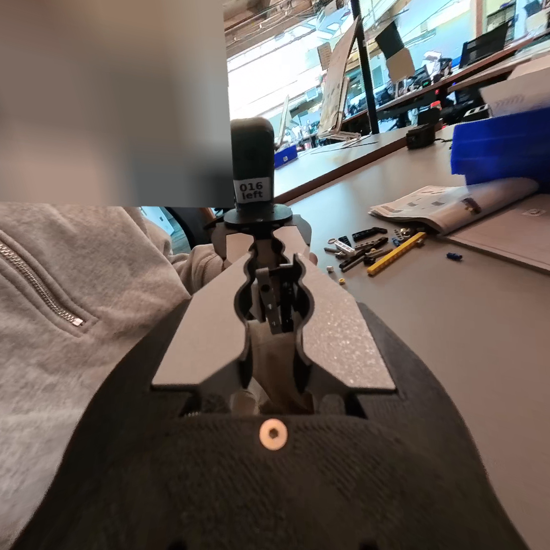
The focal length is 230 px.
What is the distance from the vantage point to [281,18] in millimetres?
4840

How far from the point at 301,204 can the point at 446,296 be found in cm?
57.8

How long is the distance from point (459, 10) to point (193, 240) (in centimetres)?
693.6

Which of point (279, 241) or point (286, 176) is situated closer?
point (279, 241)

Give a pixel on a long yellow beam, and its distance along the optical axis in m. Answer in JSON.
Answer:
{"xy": [396, 253], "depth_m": 0.299}

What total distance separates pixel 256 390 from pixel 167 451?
24.7cm

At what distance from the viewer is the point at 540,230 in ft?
0.782

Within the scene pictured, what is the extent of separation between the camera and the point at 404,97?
2283mm

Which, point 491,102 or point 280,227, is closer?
point 280,227

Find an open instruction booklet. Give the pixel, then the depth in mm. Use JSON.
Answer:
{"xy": [446, 208], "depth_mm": 305}

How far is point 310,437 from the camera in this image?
1.94 inches

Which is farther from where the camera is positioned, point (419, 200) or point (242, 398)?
point (419, 200)

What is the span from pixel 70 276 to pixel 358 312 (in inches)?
9.60

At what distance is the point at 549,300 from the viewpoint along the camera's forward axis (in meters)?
0.179

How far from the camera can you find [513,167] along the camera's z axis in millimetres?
299

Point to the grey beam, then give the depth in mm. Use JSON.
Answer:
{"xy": [269, 300], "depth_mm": 150}

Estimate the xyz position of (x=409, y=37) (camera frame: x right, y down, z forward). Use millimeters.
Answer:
(2736, -4833, 4705)

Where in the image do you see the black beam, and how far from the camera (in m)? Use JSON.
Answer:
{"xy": [287, 300], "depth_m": 0.152}

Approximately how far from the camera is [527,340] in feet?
0.534

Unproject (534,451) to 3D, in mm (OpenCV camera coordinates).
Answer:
(134, 91, 119)

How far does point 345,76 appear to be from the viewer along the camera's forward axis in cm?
111.1
